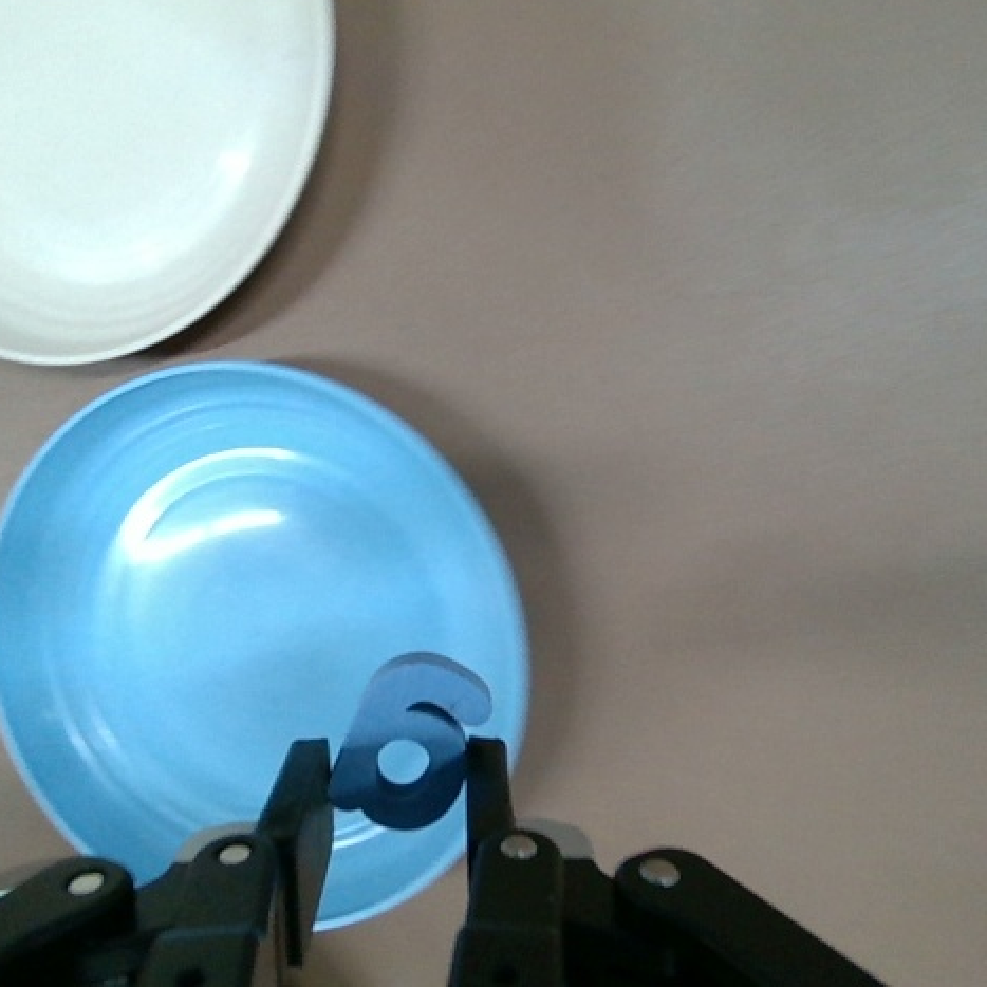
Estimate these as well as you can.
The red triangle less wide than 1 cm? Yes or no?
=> The camera can't see the red triangle from here.
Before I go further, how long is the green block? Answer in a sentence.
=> I don't see a green block.
